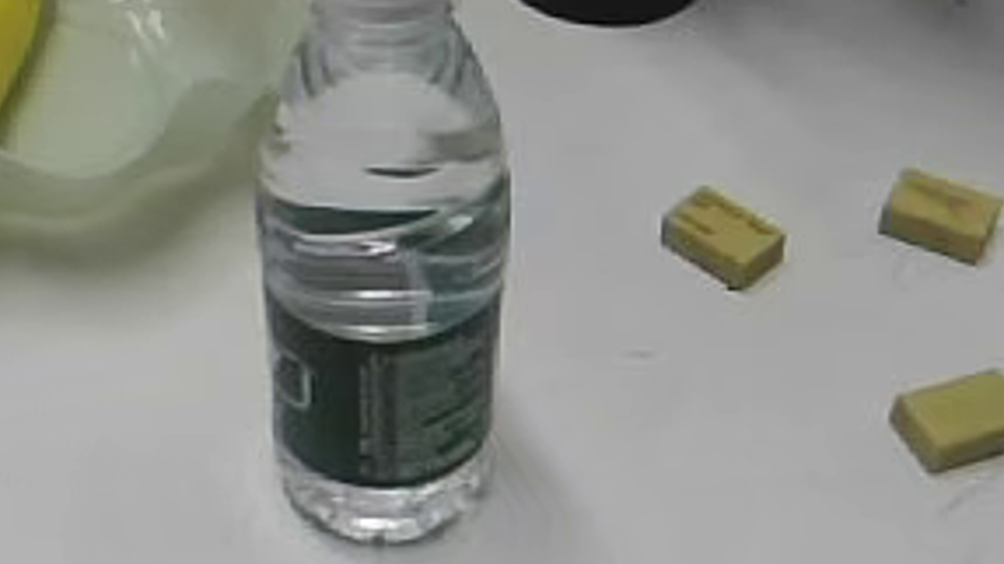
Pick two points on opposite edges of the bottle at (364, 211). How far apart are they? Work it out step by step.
True size ≈ 5.7 cm
Opposite edges: (257, 211), (508, 211)
Size in pixels = 508 - 257 = 251 px
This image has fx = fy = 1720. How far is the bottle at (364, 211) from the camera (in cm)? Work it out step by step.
Depth = focal length * true size / size in pixels = 1720 * 5.7 / 251 = 39.1 cm
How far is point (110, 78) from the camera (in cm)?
58.8
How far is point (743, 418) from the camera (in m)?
0.482
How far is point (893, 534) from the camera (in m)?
0.454
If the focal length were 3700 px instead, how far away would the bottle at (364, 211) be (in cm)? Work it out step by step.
Depth = focal length * true size / size in pixels = 3700 * 5.7 / 251 = 84.0 cm
